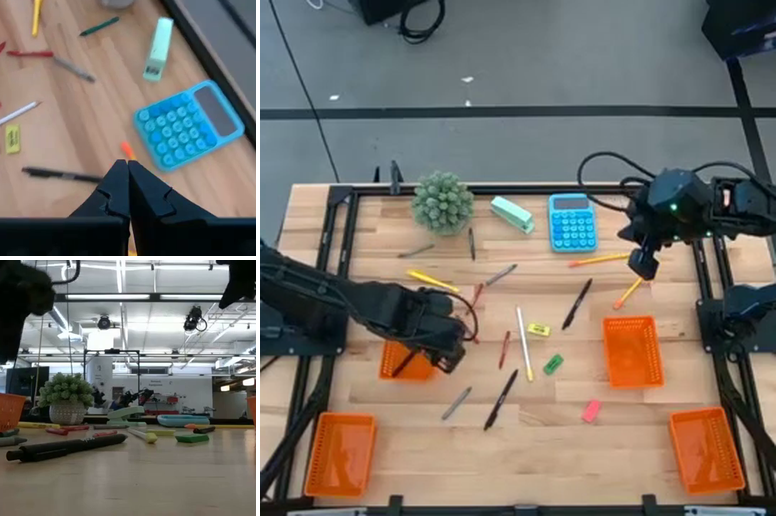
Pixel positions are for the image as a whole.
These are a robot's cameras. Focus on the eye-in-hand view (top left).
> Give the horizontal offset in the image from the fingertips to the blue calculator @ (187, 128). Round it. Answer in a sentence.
To be in line with the blue calculator @ (187, 128), the fingertips should slide 12 cm right.
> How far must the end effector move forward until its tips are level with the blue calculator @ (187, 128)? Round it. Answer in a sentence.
The remaining forward travel before the fingers are even with the blue calculator @ (187, 128) is 25 cm.
